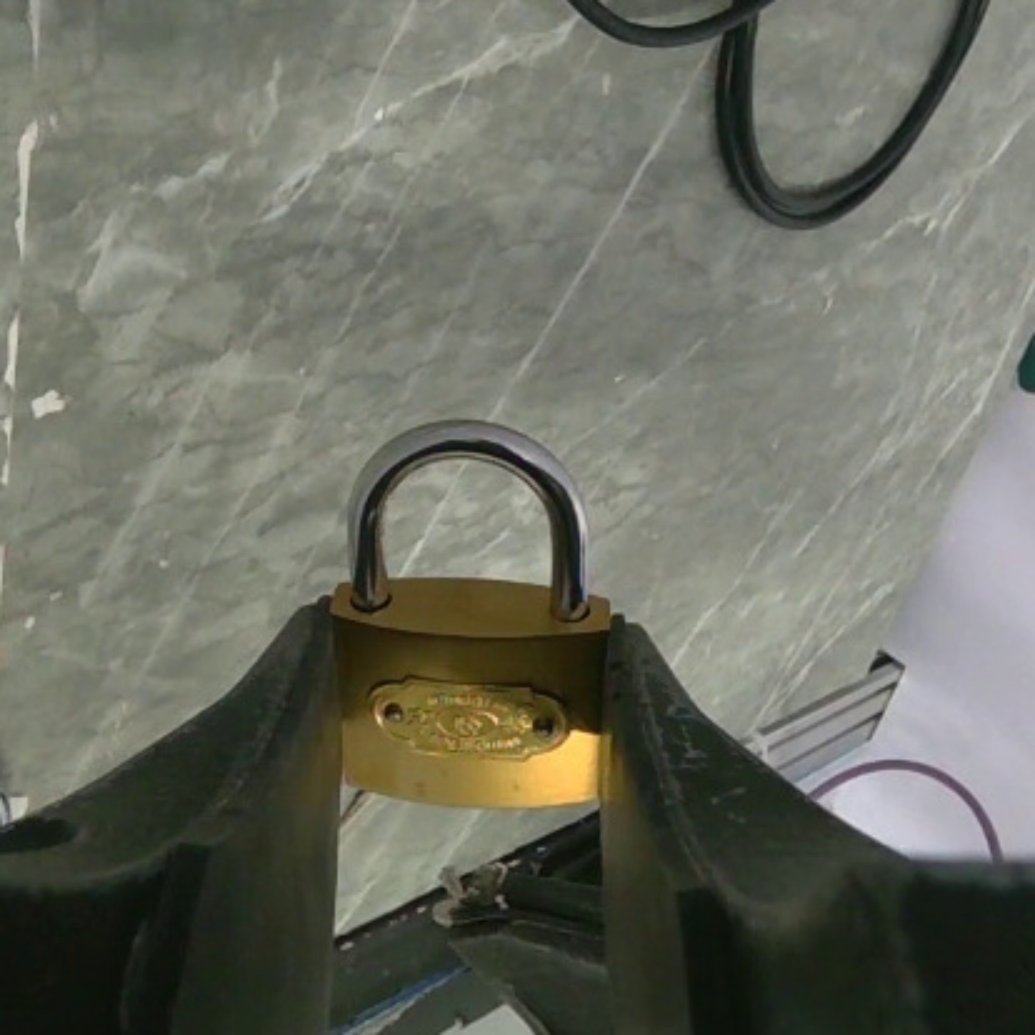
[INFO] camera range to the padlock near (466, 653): 137 millimetres.
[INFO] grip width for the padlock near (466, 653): 36 millimetres.
